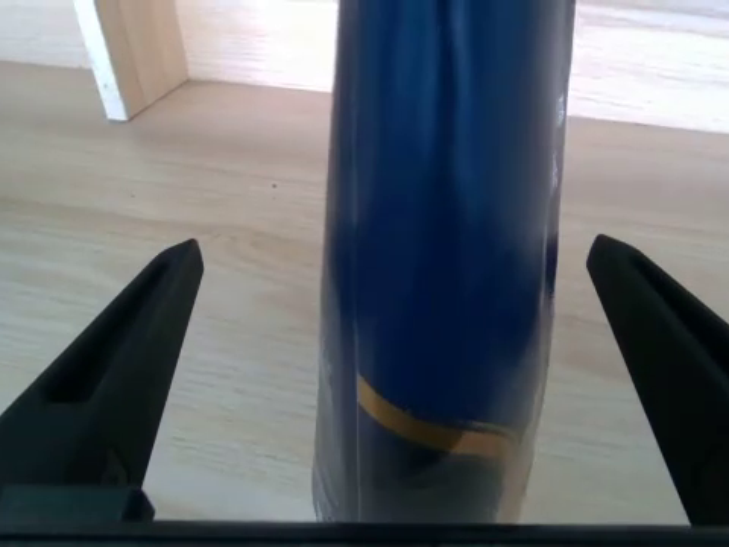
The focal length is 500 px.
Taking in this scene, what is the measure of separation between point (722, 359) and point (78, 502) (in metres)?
0.100

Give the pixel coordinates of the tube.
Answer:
(444,259)

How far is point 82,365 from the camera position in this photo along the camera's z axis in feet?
0.264

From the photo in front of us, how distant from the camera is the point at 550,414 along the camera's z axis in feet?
0.633

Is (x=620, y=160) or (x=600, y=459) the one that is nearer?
(x=600, y=459)

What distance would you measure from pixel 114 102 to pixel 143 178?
108 mm

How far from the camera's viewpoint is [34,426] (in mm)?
69

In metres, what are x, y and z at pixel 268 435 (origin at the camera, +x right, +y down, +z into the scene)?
(-0.036, 0.060, 0.184)

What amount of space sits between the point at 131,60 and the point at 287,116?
0.132 meters

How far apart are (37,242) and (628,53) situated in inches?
16.37

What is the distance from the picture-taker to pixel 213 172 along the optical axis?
336mm

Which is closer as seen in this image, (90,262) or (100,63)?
(90,262)

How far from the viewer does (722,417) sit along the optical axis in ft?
0.254

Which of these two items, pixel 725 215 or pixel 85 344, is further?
pixel 725 215

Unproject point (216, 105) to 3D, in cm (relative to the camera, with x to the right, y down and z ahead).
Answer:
(-12.7, -14.3, 42.2)

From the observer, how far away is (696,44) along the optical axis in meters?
0.352

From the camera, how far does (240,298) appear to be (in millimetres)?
241

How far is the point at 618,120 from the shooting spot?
1.313 feet
